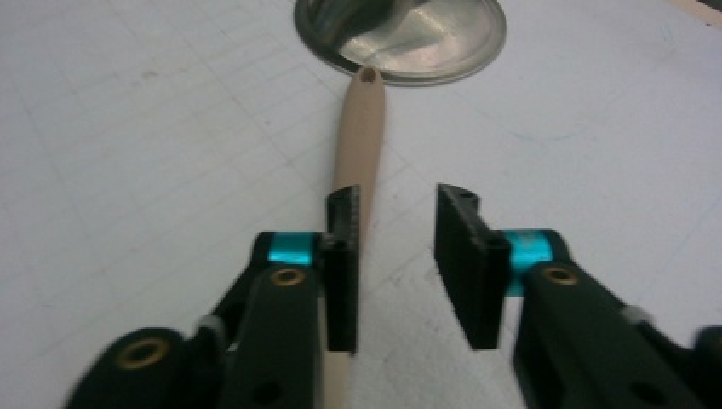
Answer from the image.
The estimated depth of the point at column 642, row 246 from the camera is 0.172m.
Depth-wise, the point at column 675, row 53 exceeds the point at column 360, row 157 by 0.069m.
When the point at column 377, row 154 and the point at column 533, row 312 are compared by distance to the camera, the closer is the point at column 533, row 312.
